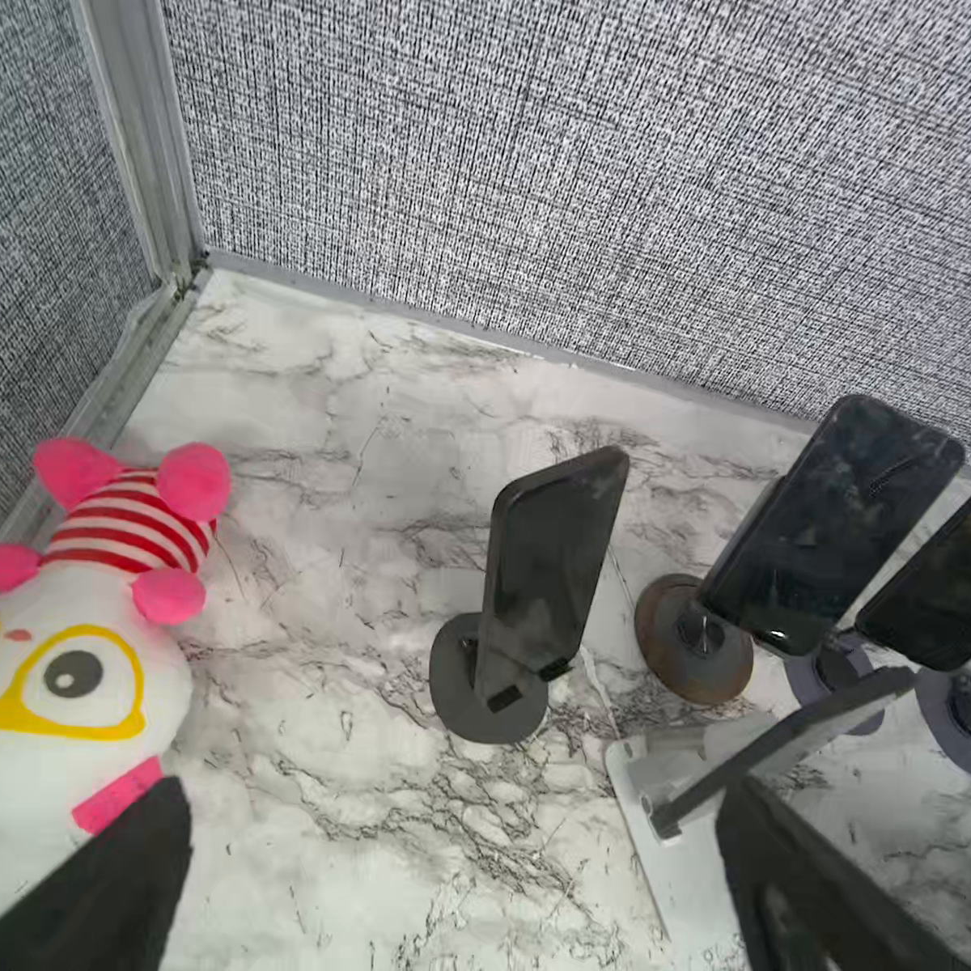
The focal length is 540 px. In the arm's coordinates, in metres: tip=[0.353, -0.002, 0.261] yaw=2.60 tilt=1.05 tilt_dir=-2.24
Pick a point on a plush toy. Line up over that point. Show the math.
Plush toy: at (47, 664)
Going straight down, the gripper lands at: (351, 855)
Error right in the image: about -0.147 m
Error up in the image: about 0.068 m
Image right, in the arm's axes = (cos(yaw), sin(yaw)) = (cos(2.60), sin(2.60)) = (-0.857, 0.516)
Image up, in the arm's axes = (-sin(yaw), cos(yaw)) = (-0.516, -0.857)
Move = error right * image right + error up * image up = -0.147 * (-0.857, 0.516) + 0.068 * (-0.516, -0.857) = (0.091, -0.134) m
Target = tip + move = (0.353, -0.002) + (0.091, -0.134) = (0.444, -0.136) m
Length of the move = sqrt(0.091^2 + (-0.134)^2) = 0.162 m
Lined up to begin with (within 0.02 m)? 0.162 >= 0.02, so no
